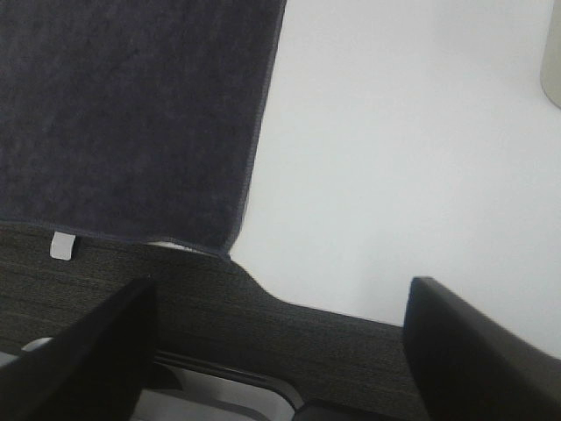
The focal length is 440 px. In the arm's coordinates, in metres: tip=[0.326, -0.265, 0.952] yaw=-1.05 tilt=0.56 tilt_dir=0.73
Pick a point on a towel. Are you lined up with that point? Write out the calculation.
Towel: pixel (131, 105)
Going straight down, the gripper lands at: (310, 288)
Error right in the image ~ -0.158 m
Error up in the image ~ 0.157 m
Image right, in the arm's axes = (cos(yaw), sin(yaw)) = (cos(-1.05), sin(-1.05)) = (0.498, -0.867)
Image up, in the arm's axes = (-sin(yaw), cos(yaw)) = (0.867, 0.498)
Move = error right * image right + error up * image up = -0.158 * (0.498, -0.867) + 0.157 * (0.867, 0.498) = (0.057, 0.215) m
New position = tip + move = (0.326, -0.265) + (0.057, 0.215) = (0.383, -0.050) m
Length of the move = sqrt(0.057**2 + 0.215**2) = 0.222 m
Lined up (within 0.02 m)? 0.222 >= 0.02, so no
